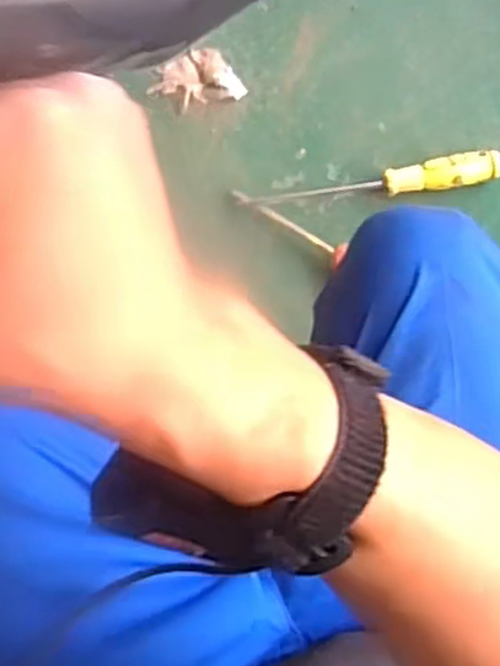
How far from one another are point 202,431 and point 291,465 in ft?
0.10

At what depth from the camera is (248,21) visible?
756 millimetres

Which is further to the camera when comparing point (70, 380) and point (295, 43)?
point (295, 43)

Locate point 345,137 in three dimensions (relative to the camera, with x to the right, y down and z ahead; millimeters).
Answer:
(93, -192, 776)

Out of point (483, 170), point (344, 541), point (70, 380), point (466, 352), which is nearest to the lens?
point (70, 380)

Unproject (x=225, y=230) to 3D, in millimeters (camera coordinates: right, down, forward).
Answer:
(-24, -100, 790)

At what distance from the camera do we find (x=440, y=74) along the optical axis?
76.7 cm

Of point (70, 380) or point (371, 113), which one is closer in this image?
point (70, 380)

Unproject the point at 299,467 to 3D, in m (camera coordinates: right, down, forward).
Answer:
(0.015, 0.038, 0.244)

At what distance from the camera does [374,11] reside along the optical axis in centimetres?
75.9

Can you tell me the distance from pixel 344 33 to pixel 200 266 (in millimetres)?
269

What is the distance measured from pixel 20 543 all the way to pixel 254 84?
47.3 cm

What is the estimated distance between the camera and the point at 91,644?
48.0cm

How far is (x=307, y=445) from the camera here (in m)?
0.24

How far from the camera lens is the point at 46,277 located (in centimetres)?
20.2

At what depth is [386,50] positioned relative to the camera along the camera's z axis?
766 mm

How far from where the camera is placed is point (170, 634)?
1.605 feet

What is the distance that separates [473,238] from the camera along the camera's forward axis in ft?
1.83

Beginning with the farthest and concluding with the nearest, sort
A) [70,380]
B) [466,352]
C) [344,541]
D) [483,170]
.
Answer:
[483,170]
[466,352]
[344,541]
[70,380]

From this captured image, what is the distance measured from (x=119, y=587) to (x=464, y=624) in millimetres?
254

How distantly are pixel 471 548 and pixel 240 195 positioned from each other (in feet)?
1.77

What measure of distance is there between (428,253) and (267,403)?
0.32 metres
